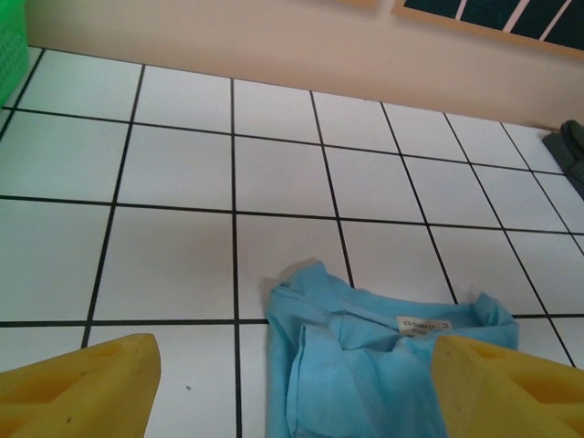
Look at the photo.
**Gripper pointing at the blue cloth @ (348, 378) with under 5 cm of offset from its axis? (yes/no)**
no

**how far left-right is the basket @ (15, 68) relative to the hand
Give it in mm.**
left by 249 mm

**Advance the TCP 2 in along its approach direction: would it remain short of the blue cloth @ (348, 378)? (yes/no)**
yes

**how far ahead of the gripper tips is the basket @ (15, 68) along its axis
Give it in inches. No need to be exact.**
11 in

